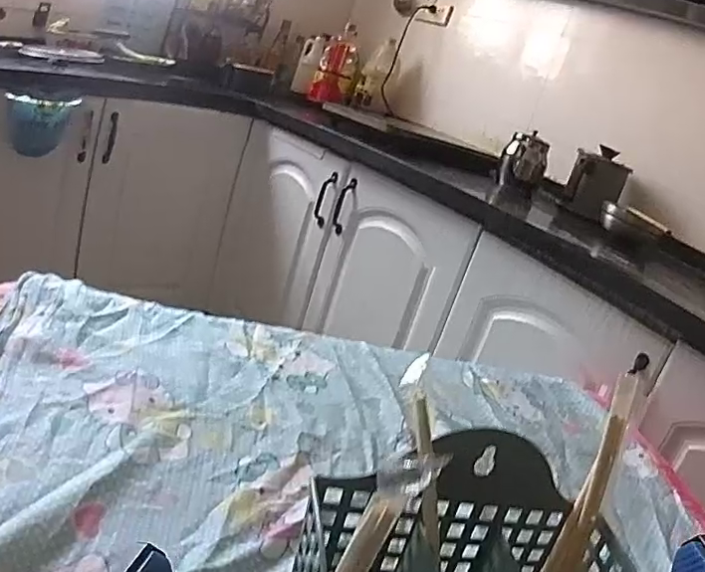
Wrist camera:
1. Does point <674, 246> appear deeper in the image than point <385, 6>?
No.
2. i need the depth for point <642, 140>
1.3m.
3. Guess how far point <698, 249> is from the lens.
1.2m.
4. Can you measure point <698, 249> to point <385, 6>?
1.4m.
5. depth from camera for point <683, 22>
1.2m.
